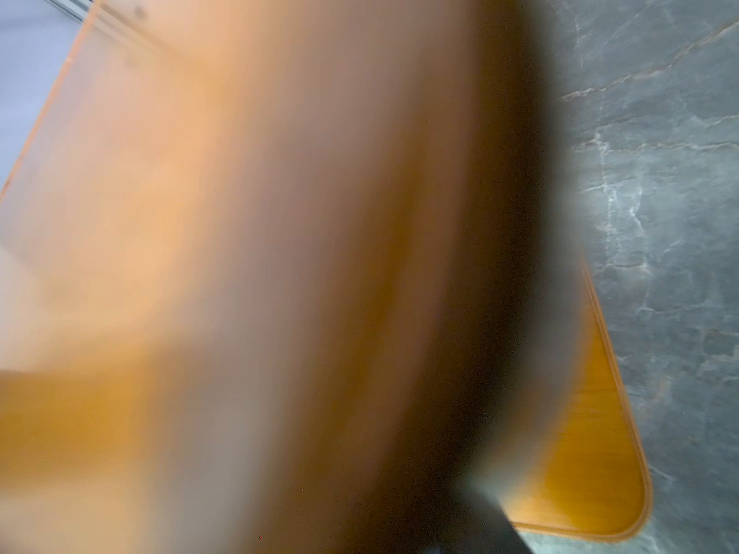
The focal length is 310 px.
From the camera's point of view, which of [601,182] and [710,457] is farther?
[601,182]

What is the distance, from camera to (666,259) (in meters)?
0.109

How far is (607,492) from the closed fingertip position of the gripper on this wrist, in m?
0.077

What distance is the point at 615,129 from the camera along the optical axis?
5.09 inches

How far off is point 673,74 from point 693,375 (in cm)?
11.5

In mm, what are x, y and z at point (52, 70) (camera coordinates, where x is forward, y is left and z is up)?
(514, 488, 298)

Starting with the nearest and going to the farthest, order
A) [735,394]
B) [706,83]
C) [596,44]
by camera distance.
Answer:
[735,394] → [706,83] → [596,44]

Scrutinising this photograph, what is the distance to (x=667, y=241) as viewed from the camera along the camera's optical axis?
0.110m

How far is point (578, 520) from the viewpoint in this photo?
0.105 m

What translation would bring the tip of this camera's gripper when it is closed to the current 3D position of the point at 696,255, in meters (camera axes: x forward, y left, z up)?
(0.008, -0.112, 0.056)

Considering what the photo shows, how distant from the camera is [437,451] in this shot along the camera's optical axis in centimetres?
8.6

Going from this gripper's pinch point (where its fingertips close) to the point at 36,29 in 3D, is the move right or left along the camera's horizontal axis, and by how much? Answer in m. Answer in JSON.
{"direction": "left", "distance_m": 0.506}

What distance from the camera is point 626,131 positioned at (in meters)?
0.126

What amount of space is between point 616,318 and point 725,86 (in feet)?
0.309

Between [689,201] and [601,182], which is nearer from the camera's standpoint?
[689,201]

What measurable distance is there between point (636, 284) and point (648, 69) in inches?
3.58

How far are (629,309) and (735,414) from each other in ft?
0.132

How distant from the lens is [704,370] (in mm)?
97

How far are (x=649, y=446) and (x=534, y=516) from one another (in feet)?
0.153

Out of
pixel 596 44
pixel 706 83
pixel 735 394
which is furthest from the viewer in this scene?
pixel 596 44

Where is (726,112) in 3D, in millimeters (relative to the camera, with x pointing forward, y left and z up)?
(107, -137, 59)

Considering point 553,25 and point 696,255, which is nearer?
point 696,255

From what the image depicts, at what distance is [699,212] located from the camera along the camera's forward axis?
106 millimetres

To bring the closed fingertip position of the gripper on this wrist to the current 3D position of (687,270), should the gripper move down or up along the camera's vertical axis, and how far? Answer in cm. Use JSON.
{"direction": "up", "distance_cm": 5.1}

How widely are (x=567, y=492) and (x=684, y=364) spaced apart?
5.9cm

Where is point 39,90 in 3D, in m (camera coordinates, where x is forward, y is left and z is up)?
(0.506, 0.498, 0.264)

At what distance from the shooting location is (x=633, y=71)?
5.09 inches
